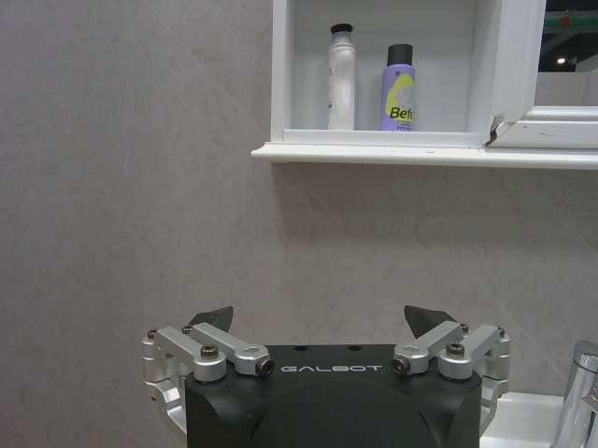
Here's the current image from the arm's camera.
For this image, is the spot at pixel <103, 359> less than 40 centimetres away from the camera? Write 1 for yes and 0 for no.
0
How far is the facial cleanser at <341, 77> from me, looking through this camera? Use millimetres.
It's about 509 millimetres away.
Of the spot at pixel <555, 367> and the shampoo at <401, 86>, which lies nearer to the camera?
The shampoo at <401, 86>, I think.
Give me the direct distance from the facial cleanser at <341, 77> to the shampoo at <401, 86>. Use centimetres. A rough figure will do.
About 8 centimetres apart.
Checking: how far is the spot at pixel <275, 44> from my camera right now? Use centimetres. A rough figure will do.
Approximately 48 centimetres.
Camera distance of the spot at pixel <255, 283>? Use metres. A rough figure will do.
0.63 metres.
